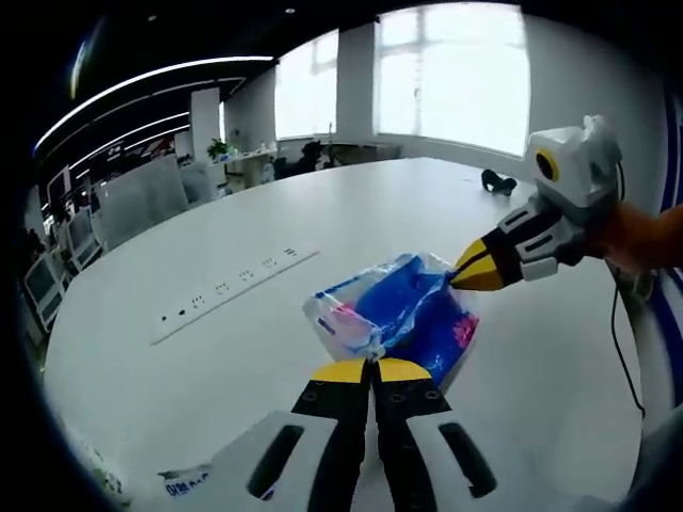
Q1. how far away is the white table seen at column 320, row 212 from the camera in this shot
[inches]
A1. Its depth is about 19.8 in.

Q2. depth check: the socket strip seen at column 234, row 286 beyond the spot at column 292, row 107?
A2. no

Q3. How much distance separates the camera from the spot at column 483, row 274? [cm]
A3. Roughly 16.6 cm from the viewpoint.

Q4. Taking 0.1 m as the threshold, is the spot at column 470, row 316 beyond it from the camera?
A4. yes

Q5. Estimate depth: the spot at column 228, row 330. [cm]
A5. The camera is 21.2 cm from the spot at column 228, row 330.

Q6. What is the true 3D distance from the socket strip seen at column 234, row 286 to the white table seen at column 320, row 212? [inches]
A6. I get 11.1 in.

